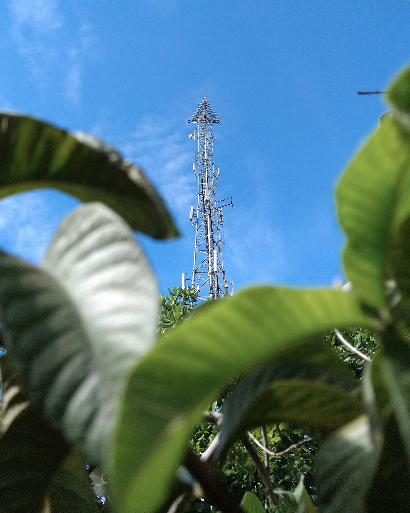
Question: Tell me the distance between the camera and the large green leaf at [292, 393]. A rough figure will do.
Answer: 53 centimetres

Question: Quick one: depth of the spot at [392, 440]? A rough figure will do.
Answer: 49 centimetres

Question: Distance from camera to the spot at [380, 177]: does it exceed 110 centimetres? True or false?
Answer: False

